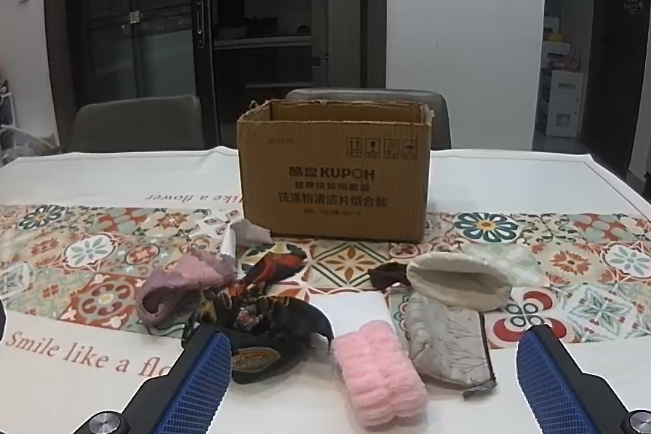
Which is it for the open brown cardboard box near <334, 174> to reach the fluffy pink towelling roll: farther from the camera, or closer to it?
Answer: Closer.
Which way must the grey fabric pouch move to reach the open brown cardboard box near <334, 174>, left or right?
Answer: Left.
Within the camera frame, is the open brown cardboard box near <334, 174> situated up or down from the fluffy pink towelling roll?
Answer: Up.
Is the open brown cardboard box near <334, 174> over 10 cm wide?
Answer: Yes.
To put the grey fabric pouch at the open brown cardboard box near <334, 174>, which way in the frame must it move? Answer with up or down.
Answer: Up.
